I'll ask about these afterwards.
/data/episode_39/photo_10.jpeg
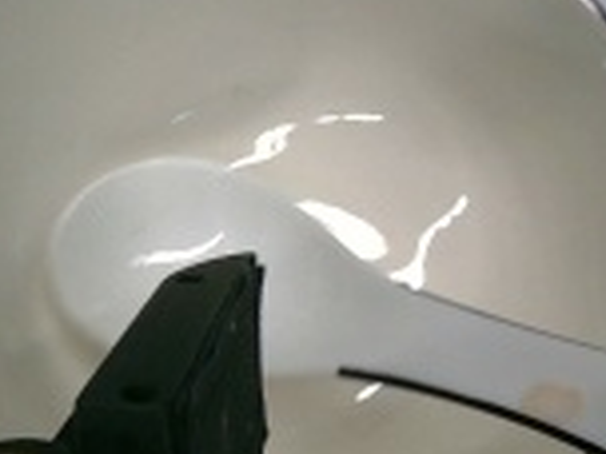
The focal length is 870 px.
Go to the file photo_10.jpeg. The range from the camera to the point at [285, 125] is 182mm.
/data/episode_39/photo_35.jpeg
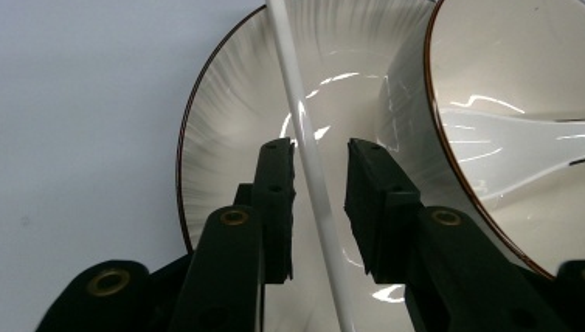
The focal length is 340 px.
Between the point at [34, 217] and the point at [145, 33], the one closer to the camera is the point at [34, 217].
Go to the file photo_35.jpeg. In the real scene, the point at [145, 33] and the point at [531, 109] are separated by 179mm, point to point.
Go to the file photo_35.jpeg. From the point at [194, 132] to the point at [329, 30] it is 86mm.
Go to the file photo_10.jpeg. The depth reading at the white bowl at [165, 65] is 169mm.
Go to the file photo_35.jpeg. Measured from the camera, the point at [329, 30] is 161mm away.
